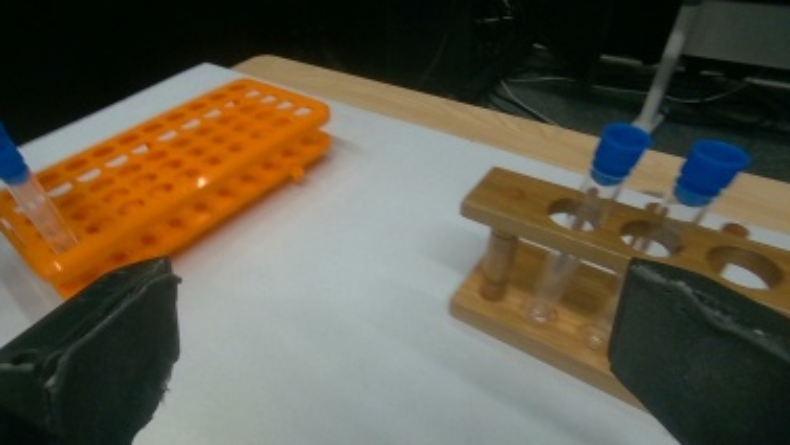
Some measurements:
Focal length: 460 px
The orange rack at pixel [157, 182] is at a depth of 31.6 cm.
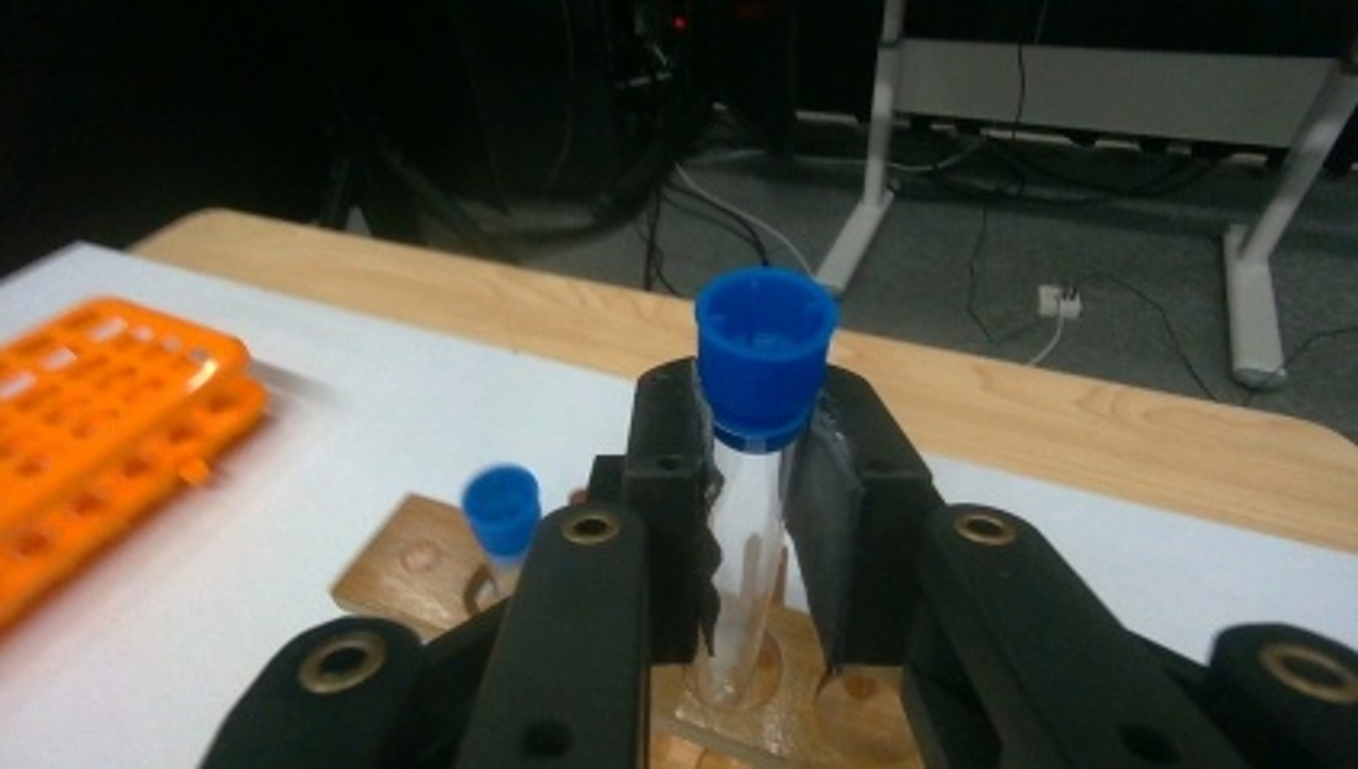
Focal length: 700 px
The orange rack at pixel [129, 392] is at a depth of 31.2 cm.
